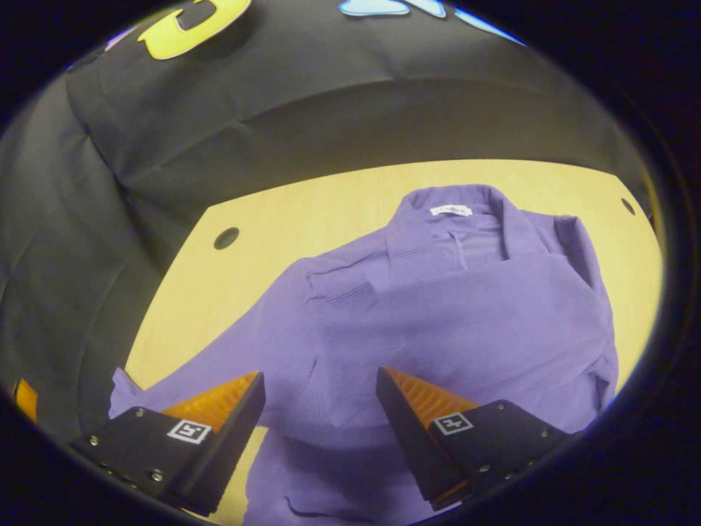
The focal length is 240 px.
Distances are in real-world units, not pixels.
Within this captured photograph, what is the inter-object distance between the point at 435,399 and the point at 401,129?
1.389 feet

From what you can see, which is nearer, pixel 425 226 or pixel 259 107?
pixel 425 226

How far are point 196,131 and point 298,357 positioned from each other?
1.730ft

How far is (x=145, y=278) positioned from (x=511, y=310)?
1.110 m

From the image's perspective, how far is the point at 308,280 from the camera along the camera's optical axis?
0.257 m

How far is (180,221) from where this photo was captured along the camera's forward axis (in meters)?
0.616

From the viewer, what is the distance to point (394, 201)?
346 millimetres

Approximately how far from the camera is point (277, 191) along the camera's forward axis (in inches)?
18.38

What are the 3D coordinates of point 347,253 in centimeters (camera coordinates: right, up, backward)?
(-0.3, 1.2, -28.3)

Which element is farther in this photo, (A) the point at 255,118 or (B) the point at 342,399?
(A) the point at 255,118

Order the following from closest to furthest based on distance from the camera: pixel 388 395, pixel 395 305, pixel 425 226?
pixel 388 395 < pixel 395 305 < pixel 425 226

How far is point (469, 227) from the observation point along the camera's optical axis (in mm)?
266

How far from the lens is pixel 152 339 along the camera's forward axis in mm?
272

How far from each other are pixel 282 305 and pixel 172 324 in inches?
8.65

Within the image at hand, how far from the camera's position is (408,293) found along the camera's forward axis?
0.729 ft

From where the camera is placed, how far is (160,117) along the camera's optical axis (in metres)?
0.298

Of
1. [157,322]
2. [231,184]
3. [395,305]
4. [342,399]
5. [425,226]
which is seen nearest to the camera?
[342,399]

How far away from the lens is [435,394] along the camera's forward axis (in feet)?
0.329

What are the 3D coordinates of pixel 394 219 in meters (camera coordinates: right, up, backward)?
(0.053, 0.057, -0.269)

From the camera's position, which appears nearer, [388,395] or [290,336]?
[388,395]

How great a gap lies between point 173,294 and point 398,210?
0.406 metres

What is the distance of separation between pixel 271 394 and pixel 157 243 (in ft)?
3.081

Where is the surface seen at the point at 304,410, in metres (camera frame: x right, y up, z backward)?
(-0.034, -0.144, -0.163)
